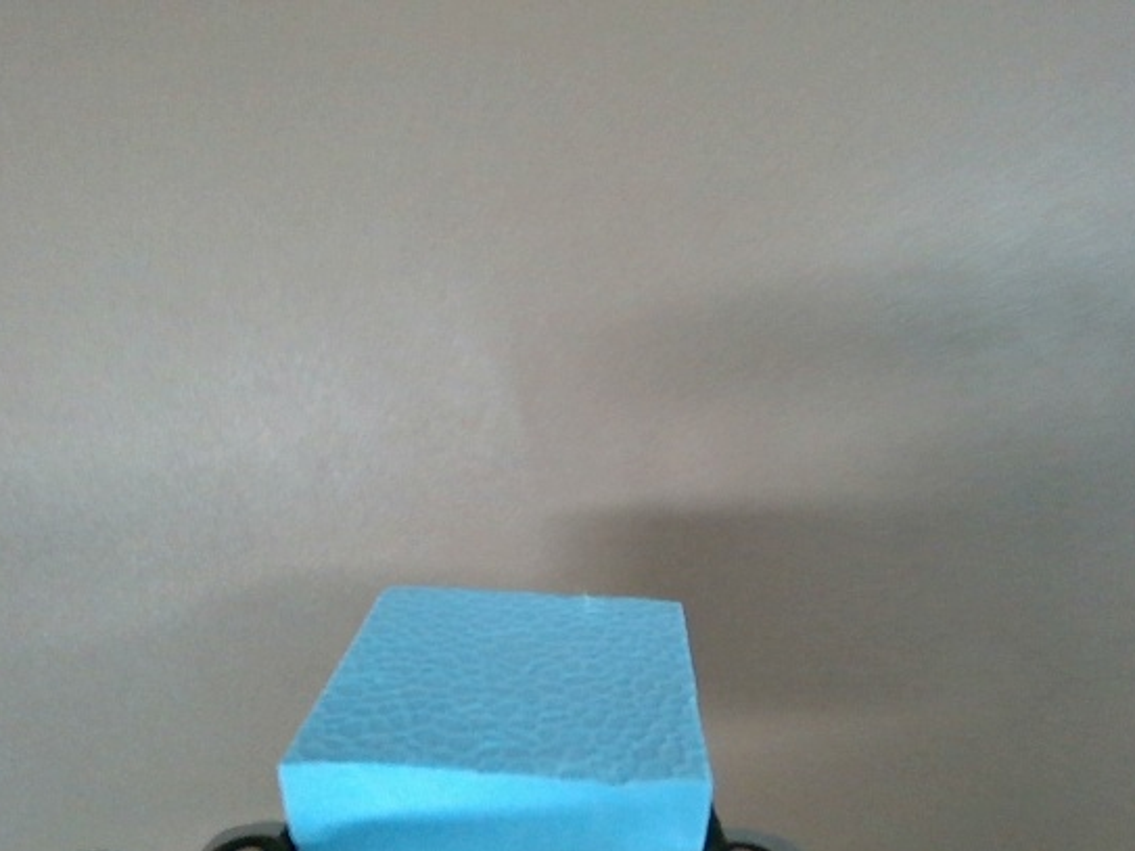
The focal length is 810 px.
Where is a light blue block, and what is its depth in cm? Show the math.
Location: (494, 774)
Edges: (283, 795), (709, 795)
Size in the image = 709 - 283 = 426 px
Actual size ≈ 5.8 cm
Distance from the camera = focal length * actual size / size in the image = 810 * 5.8 / 426 = 11.0 cm
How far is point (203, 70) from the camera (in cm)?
23.5
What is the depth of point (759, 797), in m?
0.264
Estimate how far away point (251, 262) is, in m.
0.244
